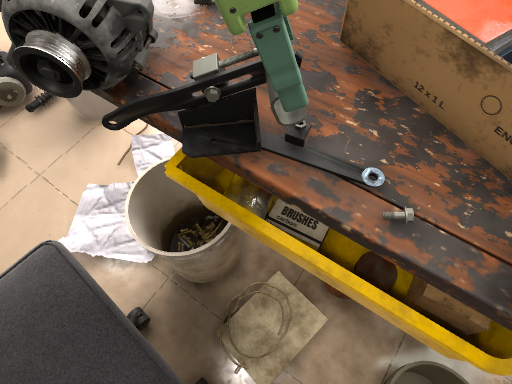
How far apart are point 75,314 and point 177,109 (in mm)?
427

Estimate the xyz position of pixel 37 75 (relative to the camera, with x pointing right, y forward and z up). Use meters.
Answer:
(-0.233, 0.369, 0.124)

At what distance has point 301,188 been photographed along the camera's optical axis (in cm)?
35.9

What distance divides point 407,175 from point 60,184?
4.117 ft

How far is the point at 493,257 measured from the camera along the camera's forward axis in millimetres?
317

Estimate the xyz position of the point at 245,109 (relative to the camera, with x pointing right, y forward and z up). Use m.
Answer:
(-0.012, 0.382, 0.091)

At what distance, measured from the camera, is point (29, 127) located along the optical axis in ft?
4.596

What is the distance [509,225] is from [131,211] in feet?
2.474

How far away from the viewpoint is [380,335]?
976 mm

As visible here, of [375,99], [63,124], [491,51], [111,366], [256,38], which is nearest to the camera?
[256,38]

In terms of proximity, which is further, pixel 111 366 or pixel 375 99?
pixel 111 366

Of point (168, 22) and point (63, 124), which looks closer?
point (168, 22)

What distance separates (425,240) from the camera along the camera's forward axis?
0.326 meters

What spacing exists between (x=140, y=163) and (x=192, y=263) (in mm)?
575

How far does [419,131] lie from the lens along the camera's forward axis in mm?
387

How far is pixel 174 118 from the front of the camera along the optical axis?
1.350ft

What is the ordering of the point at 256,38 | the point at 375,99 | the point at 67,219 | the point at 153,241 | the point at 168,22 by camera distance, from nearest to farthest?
1. the point at 256,38
2. the point at 375,99
3. the point at 168,22
4. the point at 153,241
5. the point at 67,219

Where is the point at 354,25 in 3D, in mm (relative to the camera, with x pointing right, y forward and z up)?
(121, 425, 204)

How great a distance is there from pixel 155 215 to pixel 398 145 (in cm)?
76.7

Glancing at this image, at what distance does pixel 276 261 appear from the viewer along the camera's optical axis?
109.2cm

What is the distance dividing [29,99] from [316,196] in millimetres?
1573

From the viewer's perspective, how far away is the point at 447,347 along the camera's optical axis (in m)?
0.440

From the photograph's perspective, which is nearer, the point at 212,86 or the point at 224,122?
the point at 212,86
